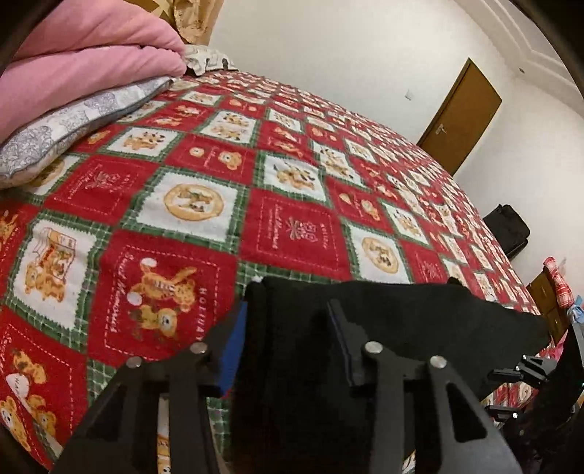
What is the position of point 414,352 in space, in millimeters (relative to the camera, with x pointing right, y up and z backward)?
(95, -76, -131)

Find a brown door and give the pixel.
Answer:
(460,117)

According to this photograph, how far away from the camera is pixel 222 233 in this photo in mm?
164

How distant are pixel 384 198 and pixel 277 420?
35.1 centimetres

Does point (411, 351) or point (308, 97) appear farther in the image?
point (308, 97)

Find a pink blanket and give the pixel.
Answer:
[73,62]

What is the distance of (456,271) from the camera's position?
29.5 cm

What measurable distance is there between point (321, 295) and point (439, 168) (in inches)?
54.21

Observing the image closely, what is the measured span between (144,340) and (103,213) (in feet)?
0.343

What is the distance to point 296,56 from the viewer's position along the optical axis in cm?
149.2

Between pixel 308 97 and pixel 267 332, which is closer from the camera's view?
pixel 267 332

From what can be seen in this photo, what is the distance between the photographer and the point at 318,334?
113 mm

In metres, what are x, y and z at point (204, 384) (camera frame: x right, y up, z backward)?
(-0.025, -0.042, -0.057)

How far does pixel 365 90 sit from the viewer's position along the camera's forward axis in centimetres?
175.2

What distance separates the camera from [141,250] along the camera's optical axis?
12.8 centimetres

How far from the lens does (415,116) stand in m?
1.906

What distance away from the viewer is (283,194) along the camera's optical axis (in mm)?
229

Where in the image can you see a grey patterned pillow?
(73,124)

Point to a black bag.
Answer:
(507,230)

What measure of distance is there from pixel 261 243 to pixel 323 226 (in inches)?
2.88

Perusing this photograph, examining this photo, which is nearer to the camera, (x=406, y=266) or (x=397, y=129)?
(x=406, y=266)
